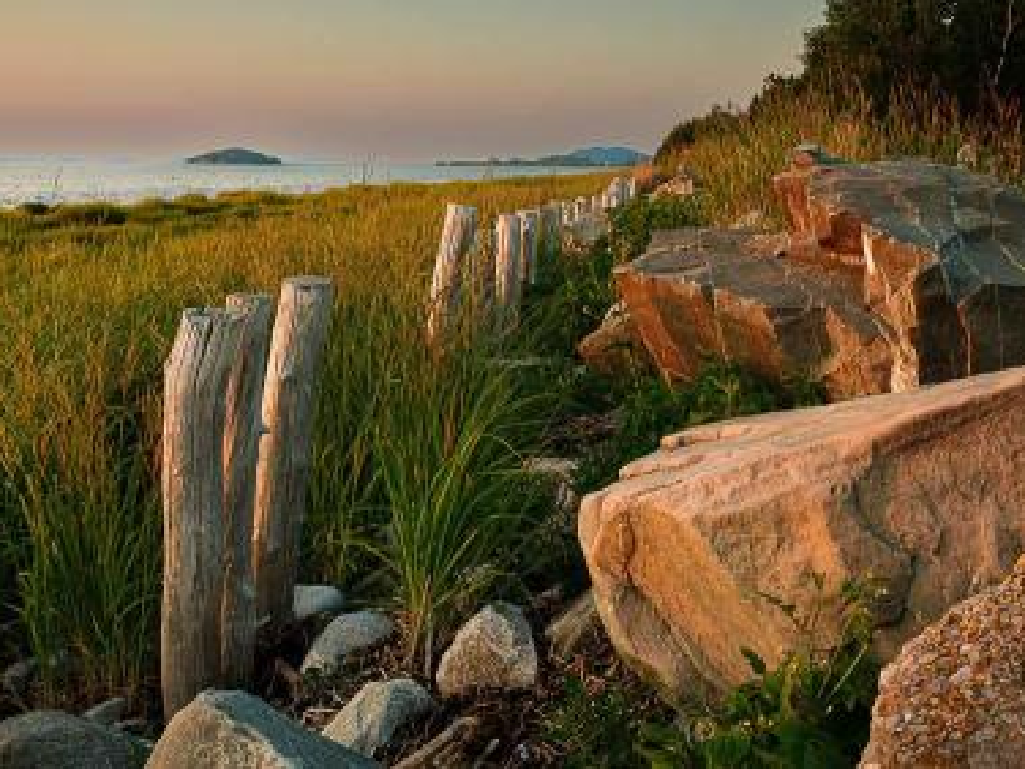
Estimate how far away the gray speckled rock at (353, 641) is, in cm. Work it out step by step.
Edges: (300, 671), (392, 619)
True size ≈ 41.1 cm
Apparent size = √((392 - 300)² + (671 - 619)²) = 106 px
Focal length ≈ 1350 px
Depth = focal length × true size / apparent size = 1350 × 41.1 / 106 = 523.4 cm
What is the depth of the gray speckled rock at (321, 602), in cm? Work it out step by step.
Edges: (292, 602), (344, 602)
True size ≈ 22.0 cm
Apparent size = 344 - 292 = 52 px
Depth = focal length × true size / apparent size = 1350 × 22.0 / 52 = 571.2 cm
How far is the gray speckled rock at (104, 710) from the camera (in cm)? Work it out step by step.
Edges: (82, 716), (125, 699)
True size ≈ 18.5 cm
Apparent size = √((125 - 82)² + (716 - 699)²) = 46 px
Depth = focal length × true size / apparent size = 1350 × 18.5 / 46 = 542.9 cm
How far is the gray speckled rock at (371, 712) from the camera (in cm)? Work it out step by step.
Edges: (338, 743), (416, 681)
True size ≈ 33.9 cm
Apparent size = √((416 - 338)² + (743 - 681)²) = 100 px
Depth = focal length × true size / apparent size = 1350 × 33.9 / 100 = 457.6 cm
